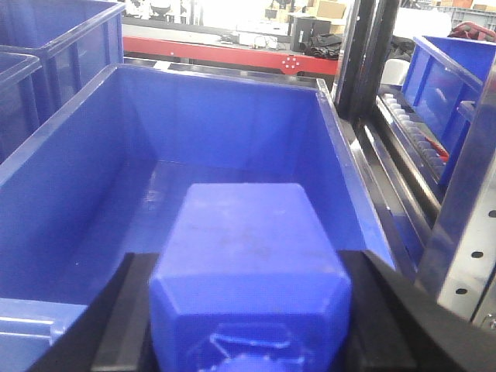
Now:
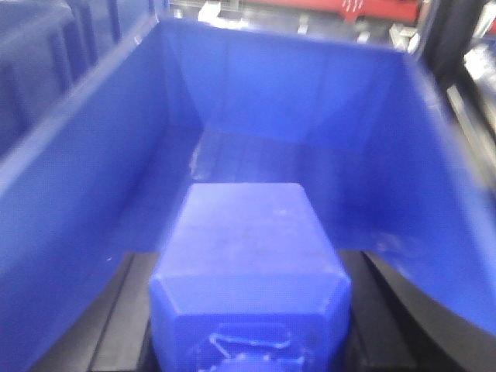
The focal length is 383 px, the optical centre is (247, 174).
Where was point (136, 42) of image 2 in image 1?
[98, 83]
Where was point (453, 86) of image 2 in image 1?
[367, 124]
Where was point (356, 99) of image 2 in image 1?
[283, 130]
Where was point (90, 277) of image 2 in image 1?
[58, 279]
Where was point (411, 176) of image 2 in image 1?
[324, 181]
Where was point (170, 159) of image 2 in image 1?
[128, 184]
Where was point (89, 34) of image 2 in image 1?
[54, 82]
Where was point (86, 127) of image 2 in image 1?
[59, 148]
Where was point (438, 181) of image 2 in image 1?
[338, 179]
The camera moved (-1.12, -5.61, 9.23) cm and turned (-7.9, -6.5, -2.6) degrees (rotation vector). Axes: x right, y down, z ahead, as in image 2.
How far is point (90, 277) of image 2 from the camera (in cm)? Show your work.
Same point in image 1: (58, 279)
Lens distortion: small
Corrected for the turn = (58, 279) rotated by (7.9, 6.5, 2.6) degrees = (110, 213)
Parallax in y = 213 - 277 = -64 px
Pixels from centre = 213 - 174 = 39 px
Depth = (focal length * move down - pixels from centre * move ahead) / parallax = (383 * (-5.61) - 39 * 9.23) / (-64) = (-2148.63 - 359.97) / (-64) = -2508.6 / (-64) = 39.2 cm
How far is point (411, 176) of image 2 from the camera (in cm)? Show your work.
Same point in image 1: (324, 181)
Lens distortion: small
Corrected for the turn = (324, 181) rotated by (7.9, 6.5, 2.6) degrees = (372, 132)
Parallax in y = 132 - 176 = -44 px
Pixels from centre = 132 - 174 = -42 px
Depth = (focal length * move down - pixels from centre * move ahead) / parallax = (383 * (-5.61) - (-42) * 9.23) / (-44) = (-2148.63 - (-387.66)) / (-44) = -1760.97 / (-44) = 40.0 cm
